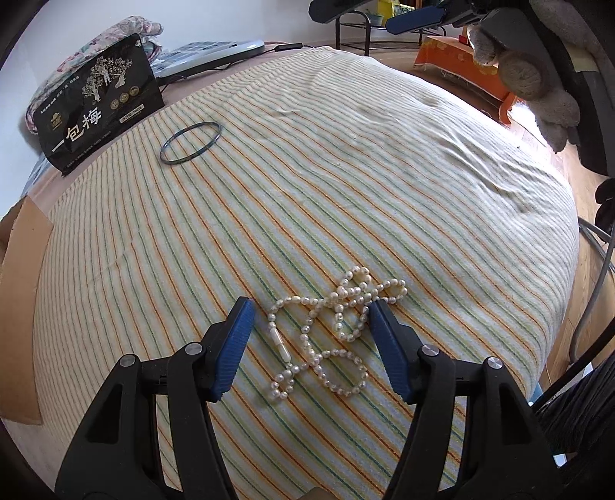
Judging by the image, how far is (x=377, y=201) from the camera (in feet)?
0.50

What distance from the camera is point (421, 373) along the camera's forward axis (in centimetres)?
6.6

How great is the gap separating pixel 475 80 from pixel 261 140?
5.143 feet

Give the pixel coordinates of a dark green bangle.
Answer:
(190, 143)

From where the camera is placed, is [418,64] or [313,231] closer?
[313,231]

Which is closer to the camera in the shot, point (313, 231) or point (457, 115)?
point (313, 231)

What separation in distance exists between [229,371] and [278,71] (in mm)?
371

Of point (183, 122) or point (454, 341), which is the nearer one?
point (454, 341)

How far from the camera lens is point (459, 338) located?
101mm

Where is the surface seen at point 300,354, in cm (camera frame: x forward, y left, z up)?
(10.5, 0.4, -5.3)

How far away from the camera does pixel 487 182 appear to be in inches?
6.37

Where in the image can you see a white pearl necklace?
[339, 318]

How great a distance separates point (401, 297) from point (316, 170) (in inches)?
4.22

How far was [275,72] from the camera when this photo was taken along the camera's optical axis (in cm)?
28.6

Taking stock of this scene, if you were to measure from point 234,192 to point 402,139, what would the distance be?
152 millimetres

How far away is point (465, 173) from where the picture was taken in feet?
0.54

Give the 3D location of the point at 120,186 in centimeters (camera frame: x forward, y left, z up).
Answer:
(17.9, 19.0, 5.7)

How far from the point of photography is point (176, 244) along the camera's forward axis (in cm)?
14.0

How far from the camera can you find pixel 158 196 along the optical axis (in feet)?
0.54
